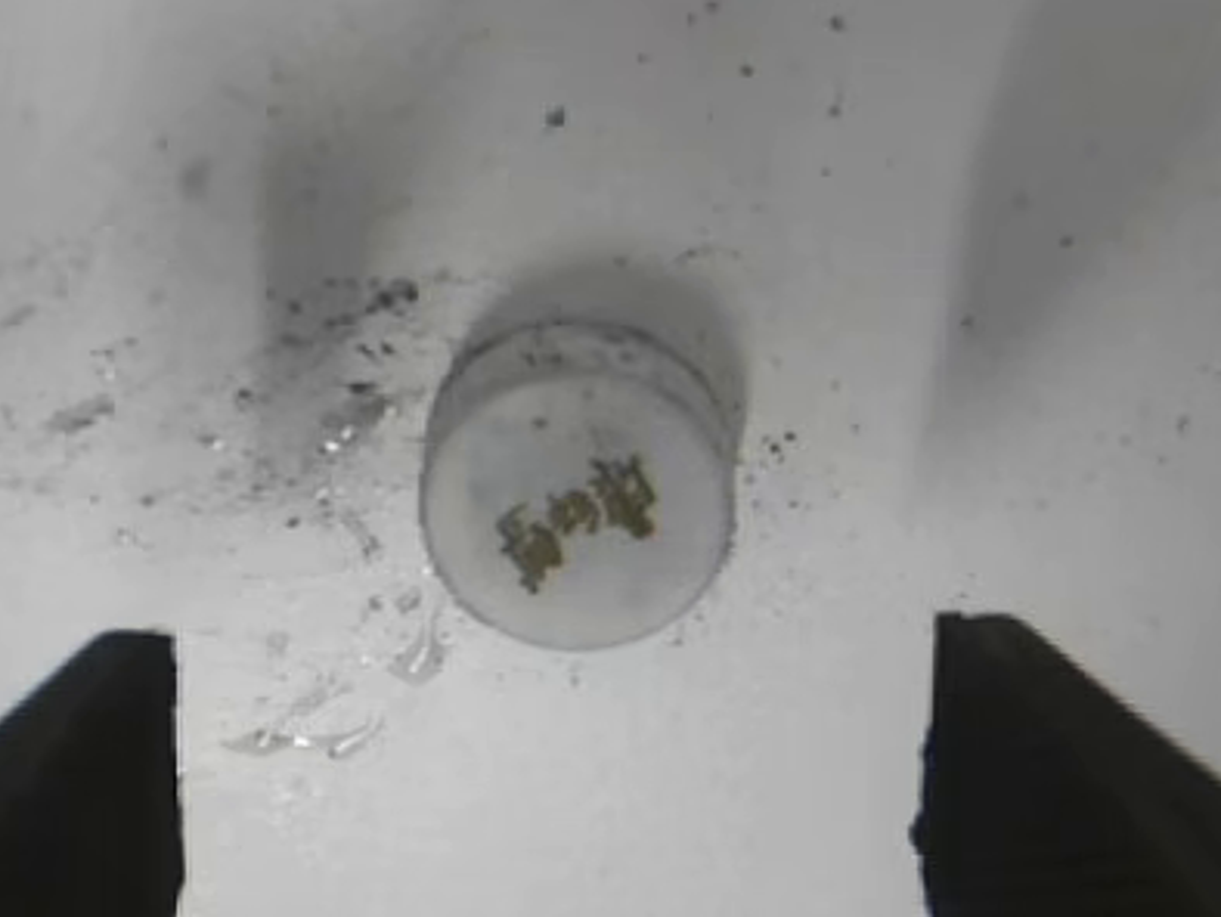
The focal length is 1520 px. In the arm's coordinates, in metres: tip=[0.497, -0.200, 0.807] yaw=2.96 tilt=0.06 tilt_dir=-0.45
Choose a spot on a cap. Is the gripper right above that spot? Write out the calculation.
Cap: at (581, 491)
Spot straight below the gripper: (568, 596)
Offset right in the image ≈ 0.001 m
Offset up in the image ≈ 0.011 m
Image right, in the arm's axes = (cos(yaw), sin(yaw)) = (cos(2.96), sin(2.96)) = (-0.984, 0.181)
Image up, in the arm's axes = (-sin(yaw), cos(yaw)) = (-0.181, -0.984)
Move = offset right * image right + offset up * image up = 0.001 * (-0.984, 0.181) + 0.011 * (-0.181, -0.984) = (-0.003, -0.011) m
Target = tip + move = (0.497, -0.200) + (-0.003, -0.011) = (0.494, -0.211) m
Distance to move = sqrt((-0.003)^2 + (-0.011)^2) = 0.011 m
Lined up (within 0.02 m)? 0.011 < 0.02, so yes
